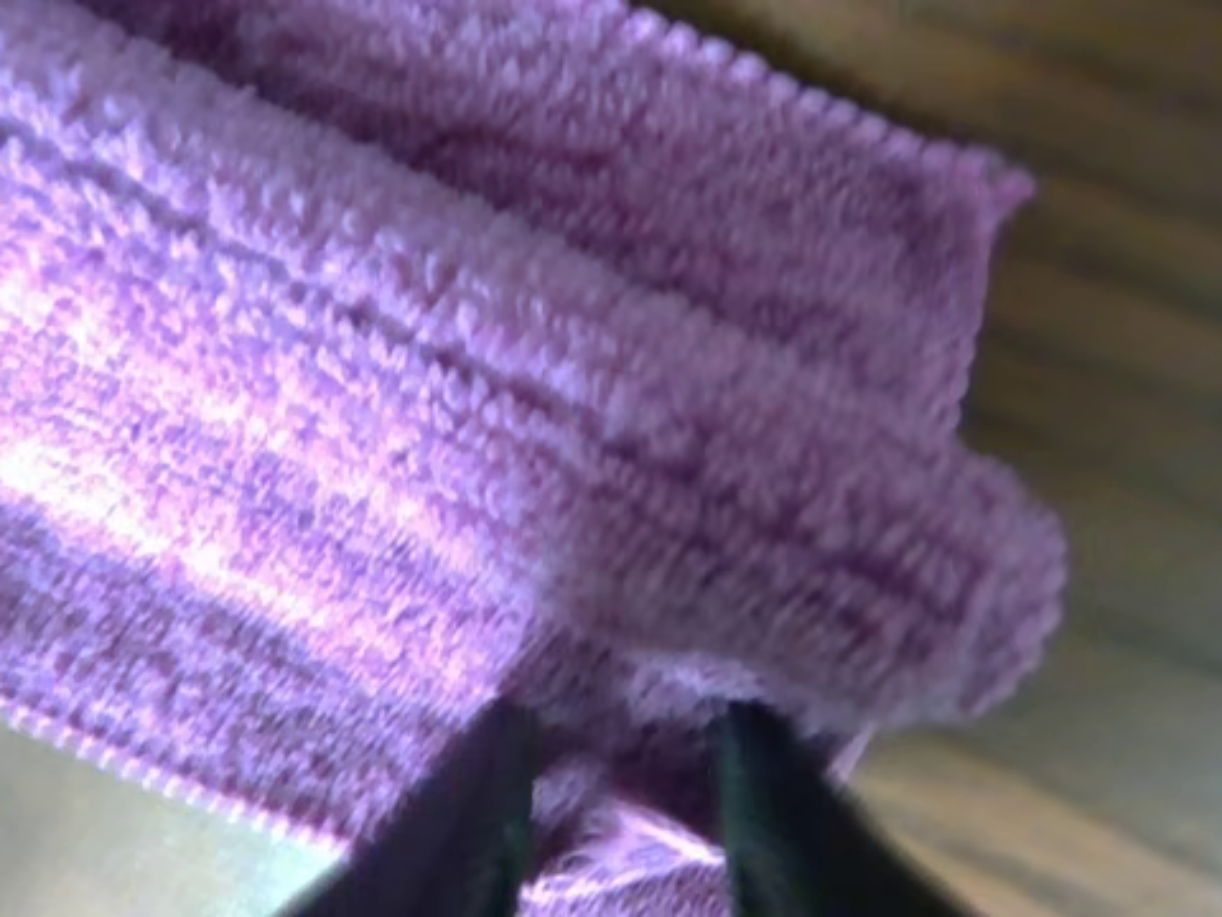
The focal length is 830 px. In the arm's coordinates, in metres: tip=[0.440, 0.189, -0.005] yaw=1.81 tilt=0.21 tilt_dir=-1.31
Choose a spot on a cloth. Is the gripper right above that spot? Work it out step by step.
Cloth: pixel (395, 329)
Going straight down, the gripper lands at: (614, 757)
Error right in the picture ≈ -0.017 m
Error up in the picture ≈ 0.052 m
Picture right, in the arm's axes = (cos(yaw), sin(yaw)) = (cos(1.81), sin(1.81)) = (-0.237, 0.972)
Picture up, in the arm's axes = (-sin(yaw), cos(yaw)) = (-0.972, -0.237)
Move = error right × picture right + error up × picture up = -0.017 × (-0.237, 0.972) + 0.052 × (-0.972, -0.237) = (-0.047, -0.029) m
Goal = tip + move = (0.440, 0.189) + (-0.047, -0.029) = (0.393, 0.160) m
Distance to move = √((-0.047)² + (-0.029)²) = 0.055 m
Lined up (within 0.02 m)? 0.055 ≥ 0.02, so no
